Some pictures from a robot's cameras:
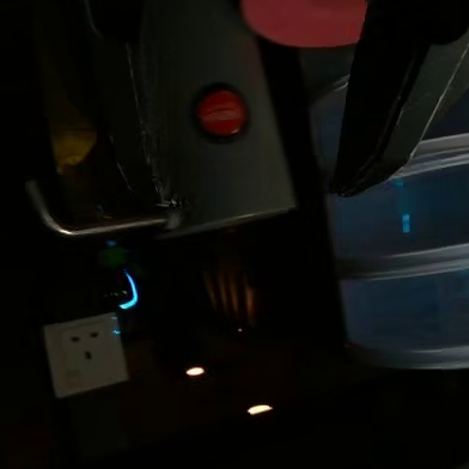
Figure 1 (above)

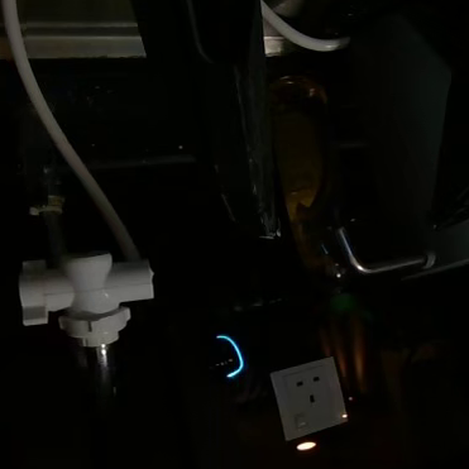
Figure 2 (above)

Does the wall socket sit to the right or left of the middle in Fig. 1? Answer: left
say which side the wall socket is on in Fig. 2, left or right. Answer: right
